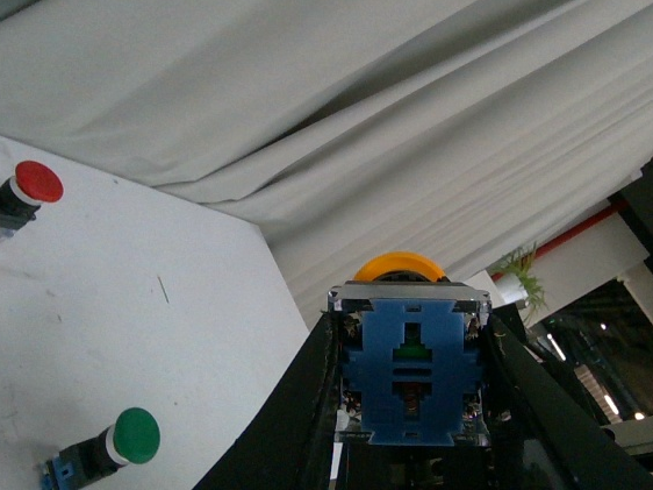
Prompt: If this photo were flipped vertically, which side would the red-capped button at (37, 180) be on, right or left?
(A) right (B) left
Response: B

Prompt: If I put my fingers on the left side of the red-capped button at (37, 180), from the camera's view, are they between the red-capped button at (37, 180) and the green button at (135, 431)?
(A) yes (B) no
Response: B

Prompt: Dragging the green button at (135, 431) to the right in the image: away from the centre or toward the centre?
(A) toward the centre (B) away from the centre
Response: A

